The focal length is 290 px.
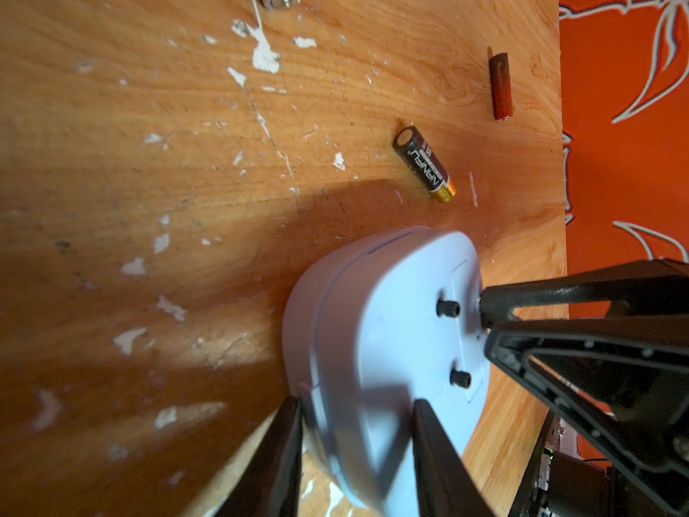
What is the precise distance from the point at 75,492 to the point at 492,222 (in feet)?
0.88

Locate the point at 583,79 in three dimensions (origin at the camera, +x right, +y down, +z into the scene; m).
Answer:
(0.422, -0.297, 0.473)

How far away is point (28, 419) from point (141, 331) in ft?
0.08

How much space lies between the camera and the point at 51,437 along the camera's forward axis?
68 millimetres

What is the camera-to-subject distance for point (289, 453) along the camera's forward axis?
0.261ft

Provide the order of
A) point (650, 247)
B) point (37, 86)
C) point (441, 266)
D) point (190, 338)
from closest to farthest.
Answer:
point (37, 86) → point (190, 338) → point (441, 266) → point (650, 247)

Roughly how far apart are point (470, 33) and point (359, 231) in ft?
0.63

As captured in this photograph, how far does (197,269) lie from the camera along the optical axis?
0.285 ft

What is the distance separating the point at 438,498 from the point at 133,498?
0.08 metres

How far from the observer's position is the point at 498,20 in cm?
24.9

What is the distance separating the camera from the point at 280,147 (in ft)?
0.34

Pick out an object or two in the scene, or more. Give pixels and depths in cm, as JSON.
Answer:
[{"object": "black-and-gold battery", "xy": [424, 164], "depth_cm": 14.8}]

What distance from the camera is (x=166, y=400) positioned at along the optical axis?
0.08 m

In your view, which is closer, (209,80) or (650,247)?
(209,80)

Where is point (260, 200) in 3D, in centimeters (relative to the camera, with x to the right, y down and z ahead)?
(-2.8, -1.8, 9.9)

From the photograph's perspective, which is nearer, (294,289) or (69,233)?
(69,233)

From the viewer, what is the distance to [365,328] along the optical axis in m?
0.08

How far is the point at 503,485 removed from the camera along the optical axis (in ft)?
0.88
